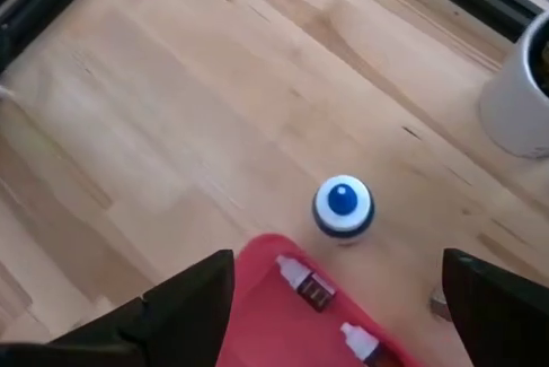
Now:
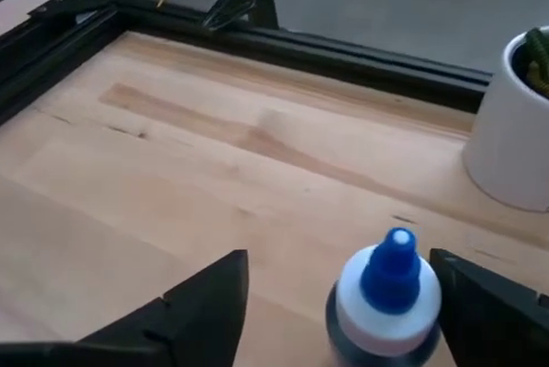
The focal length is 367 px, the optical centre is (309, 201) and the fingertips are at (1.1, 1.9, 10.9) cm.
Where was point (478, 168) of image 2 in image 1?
[485, 108]
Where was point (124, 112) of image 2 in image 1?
out of view
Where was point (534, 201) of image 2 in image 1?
[514, 147]
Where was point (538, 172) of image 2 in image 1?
[519, 130]
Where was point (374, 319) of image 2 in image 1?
[331, 216]
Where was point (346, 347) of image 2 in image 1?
[319, 222]
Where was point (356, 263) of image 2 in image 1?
[325, 189]
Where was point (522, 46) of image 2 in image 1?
[548, 26]
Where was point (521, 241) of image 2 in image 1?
[488, 173]
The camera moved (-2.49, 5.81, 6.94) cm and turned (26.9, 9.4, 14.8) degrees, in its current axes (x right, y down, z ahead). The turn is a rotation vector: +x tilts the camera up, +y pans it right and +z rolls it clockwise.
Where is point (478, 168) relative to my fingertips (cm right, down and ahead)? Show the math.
In image 1: (485, 108)
Lens distortion: small
Without the rotation = (485, 108) rotated by (-26.9, -9.4, -14.8) degrees = (406, 251)
Parallax in y = 251 − 168 = 83 px
Pixels from centre = 251 − 201 = 50 px
Depth = (focal length × move down − pixels from centre × move ahead) / parallax = (367 × 5.81 − 50 × 6.94) / 83 = (2132.27 − 347) / 83 = 1785.27 / 83 = 21.5 cm
Right of the camera = (x − centre x) × depth / focal length = (478 − 309) × 21.5 / 367 = 9.9 cm
Down from the camera = (y − centre y) × depth / focal length = (168 − 201) × 21.5 / 367 = -1.9 cm
Offset = (right, down, depth) − fingertips = (9.9, -1.9, 21.5) − (1.1, 1.9, 10.9) = (8.8, -3.8, 10.6) cm
Would closing now pinch that exact spot? no
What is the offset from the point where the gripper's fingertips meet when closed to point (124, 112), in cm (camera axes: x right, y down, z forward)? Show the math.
In image 1: out of view, so can't triangulate
Depth by eye ≈ 28.7 cm
Right of the camera = (x − centre x) × depth / focal length = (124 − 309) × 28.7 / 367 = -14.5 cm
Down from the camera = (y − centre y) × depth / focal length = (112 − 201) × 28.7 / 367 = -7.0 cm
Offset = (right, down, depth) − fingertips = (-14.5, -7.0, 28.7) − (1.1, 1.9, 10.9) = (-15.6, -8.9, 17.8) cm
Would closing now pinch that exact spot? no
